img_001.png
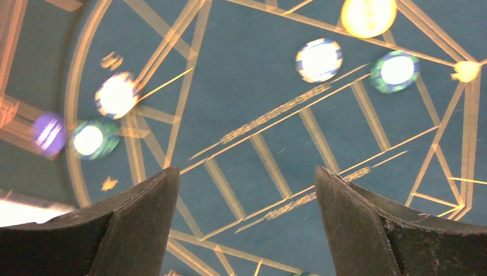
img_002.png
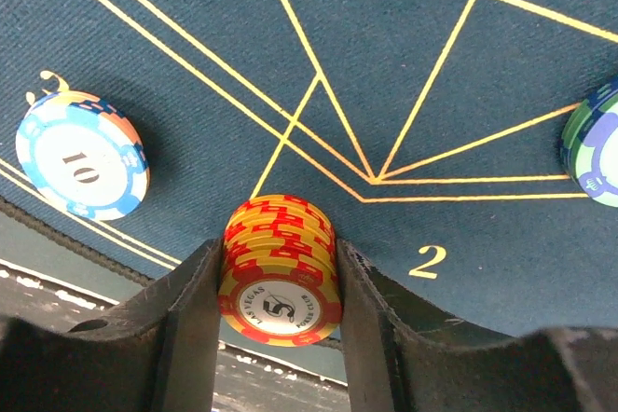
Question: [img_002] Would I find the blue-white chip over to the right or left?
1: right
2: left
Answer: 2

